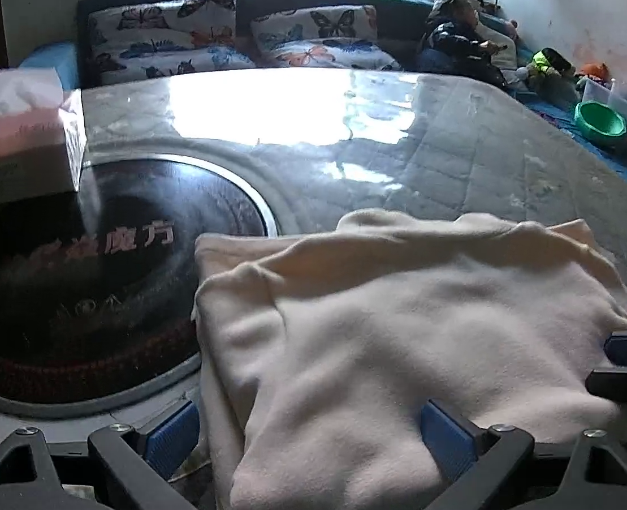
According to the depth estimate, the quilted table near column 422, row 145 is 399 millimetres from the camera.
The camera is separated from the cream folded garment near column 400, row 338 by 175 millimetres.
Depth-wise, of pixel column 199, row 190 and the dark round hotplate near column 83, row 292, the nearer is the dark round hotplate near column 83, row 292.
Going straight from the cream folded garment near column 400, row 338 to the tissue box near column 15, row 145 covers 291 millimetres.
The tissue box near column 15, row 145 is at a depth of 245 millimetres.
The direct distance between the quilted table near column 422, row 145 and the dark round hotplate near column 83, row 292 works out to 328 millimetres.
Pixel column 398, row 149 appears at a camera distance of 382 millimetres.
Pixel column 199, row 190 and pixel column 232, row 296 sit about 135 millimetres from each other.
